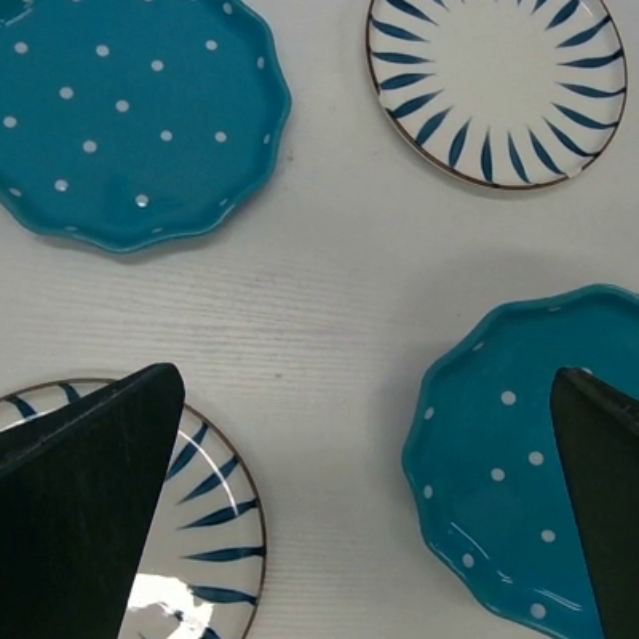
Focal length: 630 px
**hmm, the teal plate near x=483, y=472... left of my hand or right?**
That's right.

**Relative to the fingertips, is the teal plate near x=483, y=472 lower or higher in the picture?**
The teal plate near x=483, y=472 is lower in the picture.

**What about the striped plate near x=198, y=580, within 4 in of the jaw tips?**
Nope.

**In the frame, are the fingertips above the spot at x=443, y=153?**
Nope.

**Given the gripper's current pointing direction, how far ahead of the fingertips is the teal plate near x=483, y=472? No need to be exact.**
6 cm more.

